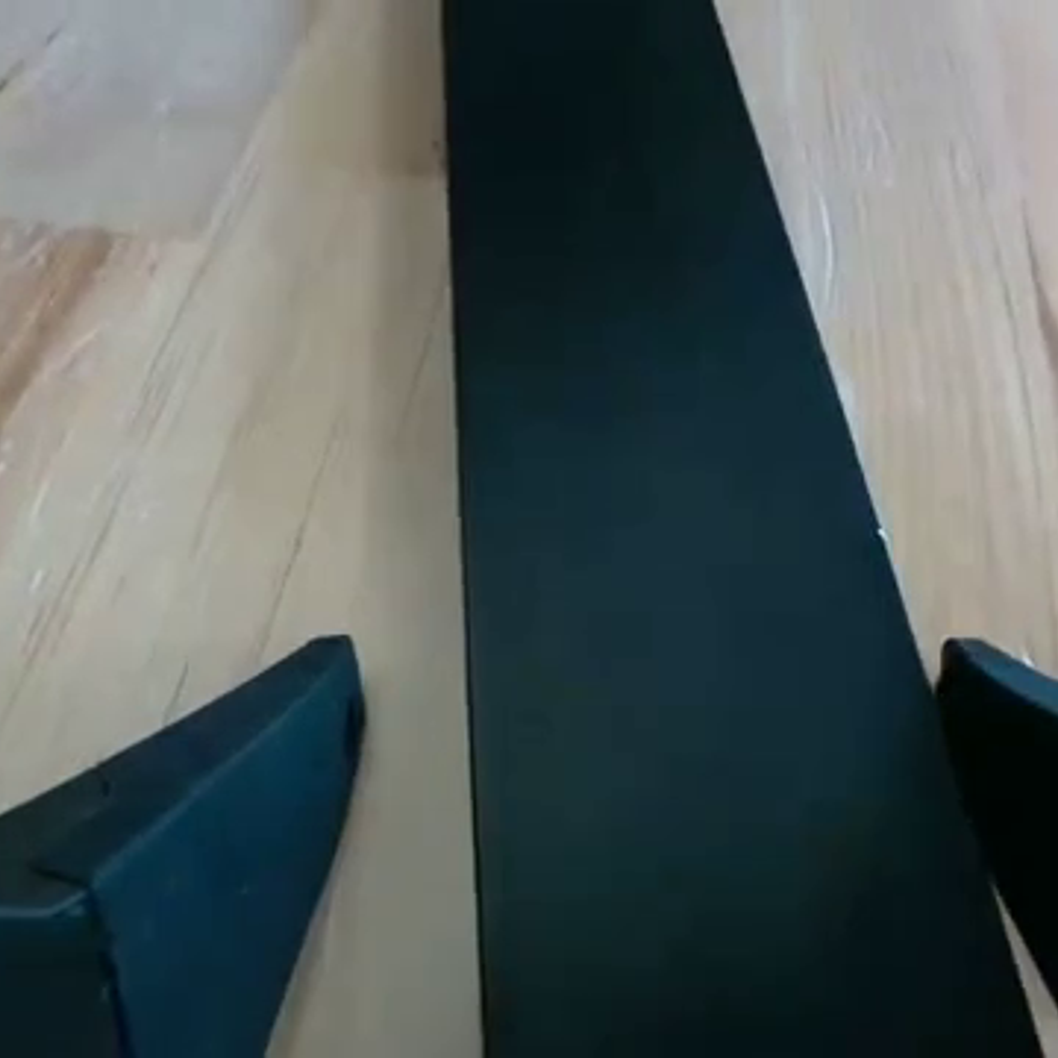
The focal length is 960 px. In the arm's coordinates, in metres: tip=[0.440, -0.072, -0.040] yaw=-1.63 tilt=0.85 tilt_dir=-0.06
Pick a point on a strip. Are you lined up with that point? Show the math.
Strip: at (650, 530)
Where the gripper would land if it went straight down: (660, 691)
Offset right in the picture ≈ -0.001 m
Offset up in the picture ≈ 0.014 m
Picture right, in the arm's axes = (cos(yaw), sin(yaw)) = (cos(-1.63), sin(-1.63)) = (-0.059, -0.998)
Picture up, in the arm's axes = (-sin(yaw), cos(yaw)) = (0.998, -0.059)
Move = offset right · picture right + offset up · picture up = -0.001 · (-0.059, -0.998) + 0.014 · (0.998, -0.059) = (0.014, 0.000) m
Target = tip + move = (0.440, -0.072) + (0.014, 0.000) = (0.454, -0.072) m
Distance to move = √(0.014² + 0.000²) = 0.014 m
Lined up (within 0.02 m)? 0.014 < 0.02, so yes
